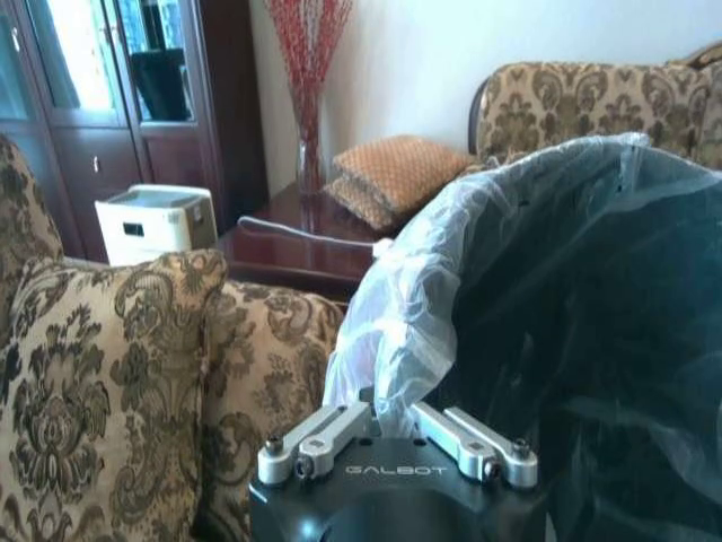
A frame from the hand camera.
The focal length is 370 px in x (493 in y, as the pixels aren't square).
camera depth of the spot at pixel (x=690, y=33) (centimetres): 142
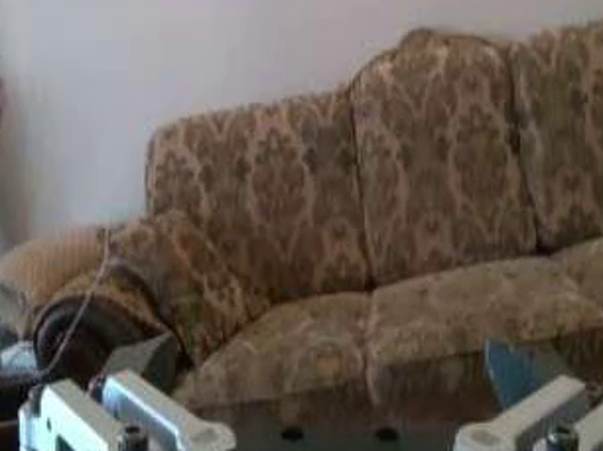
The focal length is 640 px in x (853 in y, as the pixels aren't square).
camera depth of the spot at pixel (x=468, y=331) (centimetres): 153
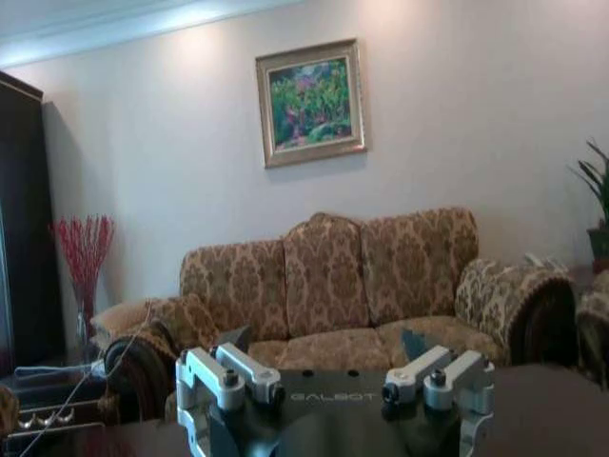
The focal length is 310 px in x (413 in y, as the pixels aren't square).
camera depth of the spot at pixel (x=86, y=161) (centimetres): 255
